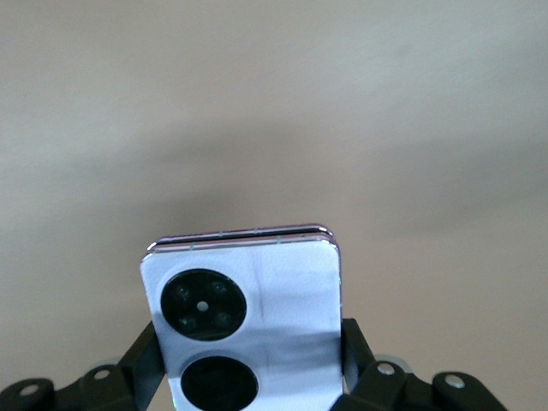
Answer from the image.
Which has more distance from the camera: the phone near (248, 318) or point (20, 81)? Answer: point (20, 81)
